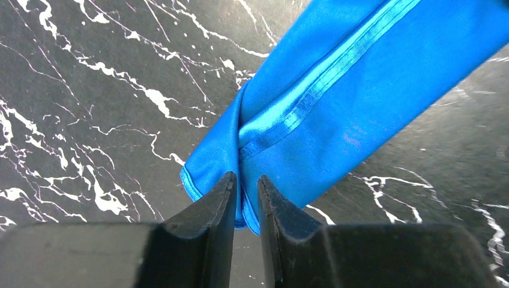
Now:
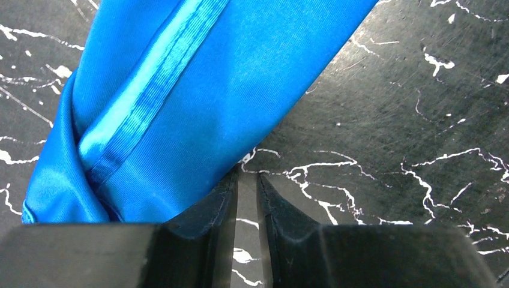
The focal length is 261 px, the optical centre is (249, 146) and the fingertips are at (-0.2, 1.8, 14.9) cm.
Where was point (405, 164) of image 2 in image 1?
[478, 201]
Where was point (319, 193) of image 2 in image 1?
[389, 205]
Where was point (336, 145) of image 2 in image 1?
[416, 167]
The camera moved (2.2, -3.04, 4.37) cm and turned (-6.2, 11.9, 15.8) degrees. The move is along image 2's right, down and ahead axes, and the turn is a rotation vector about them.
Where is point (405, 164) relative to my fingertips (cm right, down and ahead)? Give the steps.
Match in image 1: (478, 201)
Lens distortion: small
With the camera's turn undone = (478, 201) rotated by (6.2, -11.9, -15.8) degrees = (397, 119)
Disparity in y = 119 - 164 = -45 px
Pixels from centre = 119 - 146 = -27 px
Depth = (focal length * move down - pixels from centre * move ahead) / disparity = (261 * (-3.04) - (-27) * 4.37) / (-45) = (-793.44 - (-117.99)) / (-45) = -675.45 / (-45) = 15.0 cm
Right of the camera = (x - centre x) * depth / focal length = (405 - 249) * 15.0 / 261 = 9.0 cm
Down from the camera = (y - centre y) * depth / focal length = (164 - 146) * 15.0 / 261 = 1.0 cm
From the fingertips = (right, down, depth) - fingertips = (9.0, 1.0, 15.0) - (-0.2, 1.8, 14.9) = (9.2, -0.8, 0.1) cm
Between the fingers? no
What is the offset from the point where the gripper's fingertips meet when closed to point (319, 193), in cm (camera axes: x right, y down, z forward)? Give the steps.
Match in image 1: (389, 205)
Lens distortion: small
With the camera's turn undone = (389, 205) rotated by (6.2, -11.9, -15.8) degrees = (331, 143)
Disparity in y = 143 - 193 = -50 px
Pixels from centre = 143 - 146 = -3 px
Depth = (focal length * move down - pixels from centre * move ahead) / disparity = (261 * (-3.04) - (-3) * 4.37) / (-50) = (-793.44 - (-13.11)) / (-50) = -780.33 / (-50) = 15.6 cm
Right of the camera = (x - centre x) * depth / focal length = (319 - 249) * 15.6 / 261 = 4.2 cm
Down from the camera = (y - centre y) * depth / focal length = (193 - 146) * 15.6 / 261 = 2.8 cm
From the fingertips = (right, down, depth) - fingertips = (4.2, 2.8, 15.6) - (-0.2, 1.8, 14.9) = (4.4, 1.0, 0.7) cm
Between the fingers? maybe
